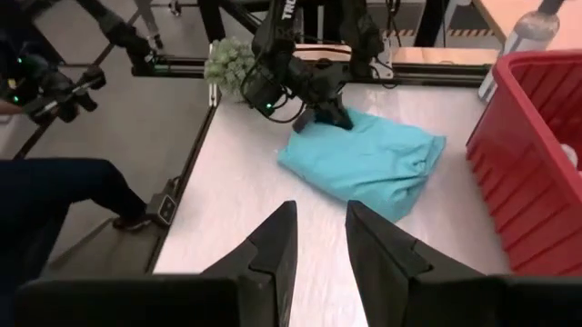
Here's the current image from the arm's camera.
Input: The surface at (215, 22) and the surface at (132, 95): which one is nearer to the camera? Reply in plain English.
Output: the surface at (215, 22)
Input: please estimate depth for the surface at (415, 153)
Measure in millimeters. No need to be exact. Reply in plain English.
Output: Somewhere near 518mm.
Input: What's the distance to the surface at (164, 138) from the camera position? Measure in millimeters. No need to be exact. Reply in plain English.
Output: That's 2041mm.
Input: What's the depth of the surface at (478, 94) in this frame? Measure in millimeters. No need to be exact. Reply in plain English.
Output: 742mm from the camera.
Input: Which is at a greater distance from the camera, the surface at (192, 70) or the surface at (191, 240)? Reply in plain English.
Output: The surface at (192, 70), it's more distant.
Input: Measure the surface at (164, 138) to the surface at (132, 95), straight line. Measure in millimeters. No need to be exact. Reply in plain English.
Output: ~624mm
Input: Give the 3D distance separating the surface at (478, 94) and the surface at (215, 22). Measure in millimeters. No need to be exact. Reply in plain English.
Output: approx 680mm
